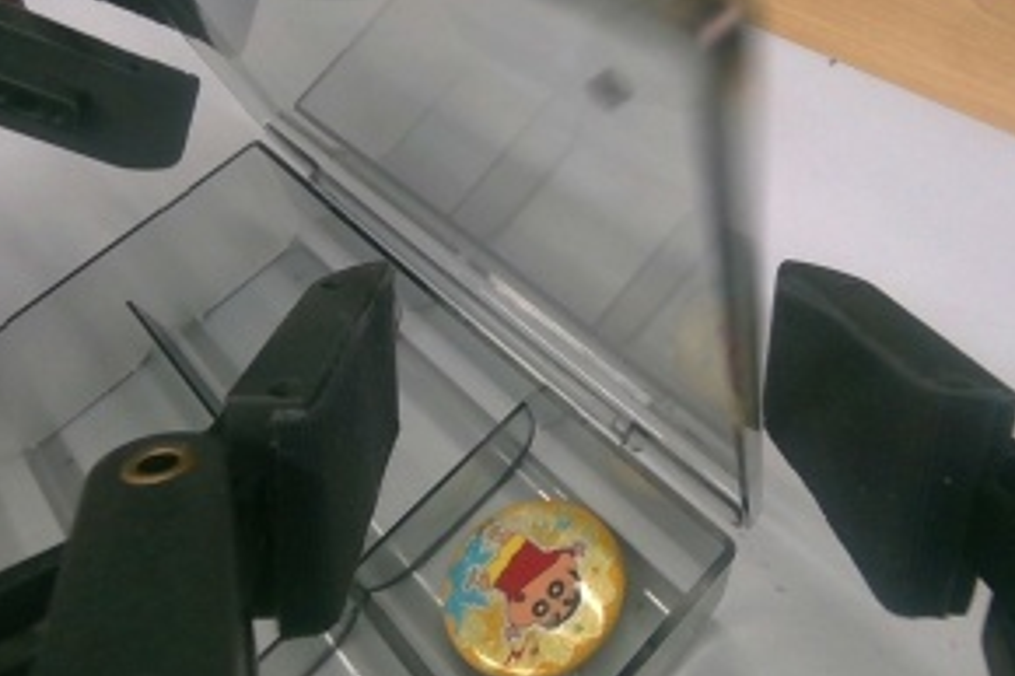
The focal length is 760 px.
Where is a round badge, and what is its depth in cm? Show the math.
Position in the image: (537, 583)
Opposite edges: (446, 591), (621, 591)
Apparent size = 621 - 446 = 175 px
Physical size ≈ 4.1 cm
Distance from the camera = focal length · physical size / apparent size = 760 · 4.1 / 175 = 17.8 cm
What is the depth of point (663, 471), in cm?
15.7
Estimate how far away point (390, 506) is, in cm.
20.5
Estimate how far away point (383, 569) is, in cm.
19.0
